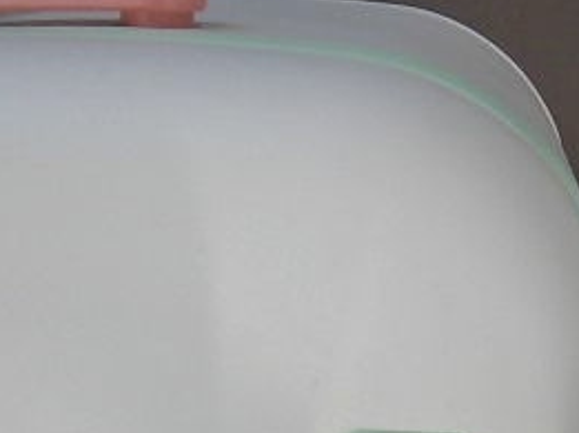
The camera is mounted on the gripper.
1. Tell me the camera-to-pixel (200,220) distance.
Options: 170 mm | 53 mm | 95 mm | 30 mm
170 mm
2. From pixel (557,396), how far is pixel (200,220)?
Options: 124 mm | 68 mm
68 mm
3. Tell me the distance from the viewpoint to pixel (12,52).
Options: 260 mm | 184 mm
184 mm
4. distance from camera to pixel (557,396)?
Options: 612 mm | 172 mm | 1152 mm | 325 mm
172 mm
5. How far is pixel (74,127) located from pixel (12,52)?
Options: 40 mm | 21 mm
21 mm
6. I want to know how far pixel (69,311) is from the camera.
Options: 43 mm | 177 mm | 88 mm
177 mm
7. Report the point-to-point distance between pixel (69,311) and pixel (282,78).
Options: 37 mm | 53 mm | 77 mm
53 mm
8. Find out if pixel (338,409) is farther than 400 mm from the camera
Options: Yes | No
No
